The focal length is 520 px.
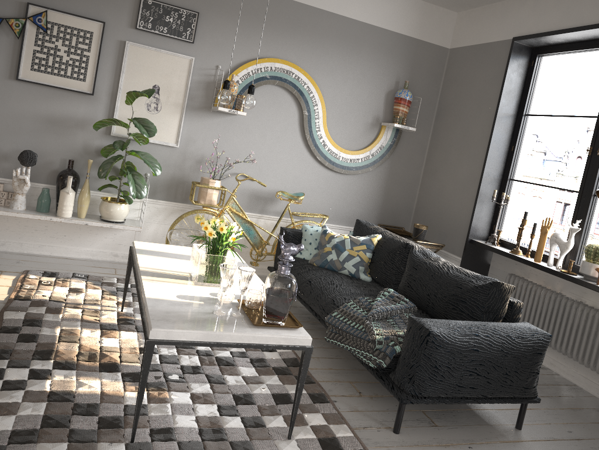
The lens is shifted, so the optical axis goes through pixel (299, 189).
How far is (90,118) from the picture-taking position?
14.3 ft

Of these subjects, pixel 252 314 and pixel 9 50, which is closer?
pixel 252 314

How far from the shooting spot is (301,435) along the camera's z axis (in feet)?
7.91

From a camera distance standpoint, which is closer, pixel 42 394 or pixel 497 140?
pixel 42 394

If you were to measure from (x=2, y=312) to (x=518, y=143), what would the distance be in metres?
4.22

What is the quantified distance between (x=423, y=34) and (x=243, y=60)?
6.34 ft

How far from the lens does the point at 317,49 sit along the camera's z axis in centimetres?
496

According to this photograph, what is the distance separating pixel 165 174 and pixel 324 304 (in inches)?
79.6

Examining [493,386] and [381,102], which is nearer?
[493,386]

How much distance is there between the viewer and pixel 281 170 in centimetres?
502

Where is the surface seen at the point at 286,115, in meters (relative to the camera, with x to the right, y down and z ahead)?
(-0.12, -0.71, 4.95)

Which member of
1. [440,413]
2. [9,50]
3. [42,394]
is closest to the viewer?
[42,394]

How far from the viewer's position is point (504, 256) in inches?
170

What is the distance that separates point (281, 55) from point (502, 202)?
2403mm

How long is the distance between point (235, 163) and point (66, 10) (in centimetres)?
184

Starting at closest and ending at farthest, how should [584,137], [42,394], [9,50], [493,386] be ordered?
[42,394] → [493,386] → [9,50] → [584,137]

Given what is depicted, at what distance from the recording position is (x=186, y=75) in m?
4.55

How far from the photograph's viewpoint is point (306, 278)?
3.90 m

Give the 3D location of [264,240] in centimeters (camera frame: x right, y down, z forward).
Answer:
(-33, 47, 481)

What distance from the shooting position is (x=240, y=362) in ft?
9.97

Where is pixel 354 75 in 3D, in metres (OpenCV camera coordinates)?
(0.55, -1.13, 5.13)

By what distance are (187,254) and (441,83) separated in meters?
3.47

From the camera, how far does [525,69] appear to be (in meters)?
4.64
